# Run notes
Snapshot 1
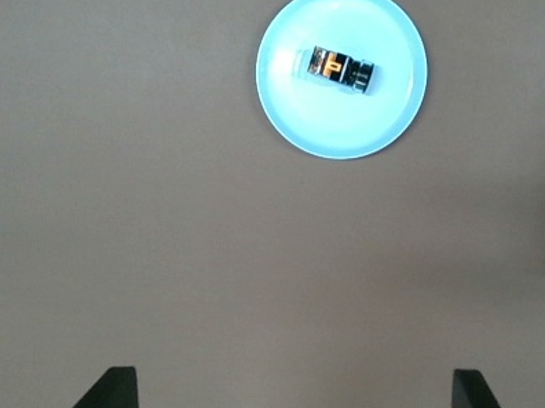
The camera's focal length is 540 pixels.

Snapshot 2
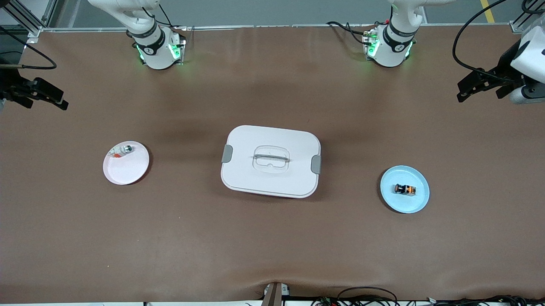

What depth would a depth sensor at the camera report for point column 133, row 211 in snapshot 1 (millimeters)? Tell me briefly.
The camera is 651 mm from point column 133, row 211 in snapshot 1.
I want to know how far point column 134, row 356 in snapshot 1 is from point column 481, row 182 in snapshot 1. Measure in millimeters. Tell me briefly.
Roughly 471 mm in a straight line.
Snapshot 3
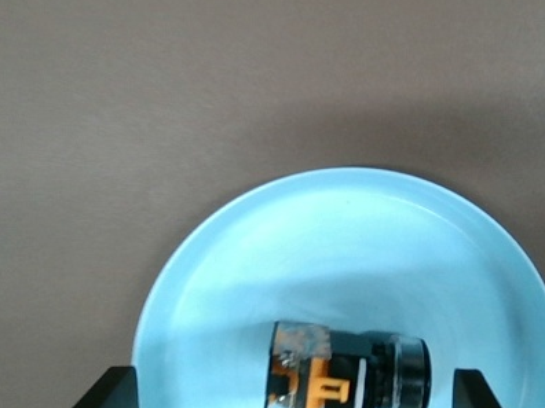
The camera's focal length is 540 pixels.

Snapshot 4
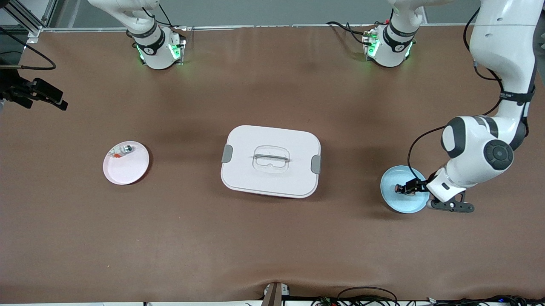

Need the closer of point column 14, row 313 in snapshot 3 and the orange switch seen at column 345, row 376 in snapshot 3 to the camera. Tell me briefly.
The orange switch seen at column 345, row 376 in snapshot 3, I think.
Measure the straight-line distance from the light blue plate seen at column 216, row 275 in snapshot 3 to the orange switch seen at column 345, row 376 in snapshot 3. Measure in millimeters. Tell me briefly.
The distance is about 71 mm.
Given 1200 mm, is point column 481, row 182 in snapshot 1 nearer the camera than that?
Yep.
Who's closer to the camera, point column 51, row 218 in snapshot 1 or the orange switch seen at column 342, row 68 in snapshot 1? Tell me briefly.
The orange switch seen at column 342, row 68 in snapshot 1 is nearer the lens.
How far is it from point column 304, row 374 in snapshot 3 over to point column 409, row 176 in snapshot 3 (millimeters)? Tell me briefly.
92 mm
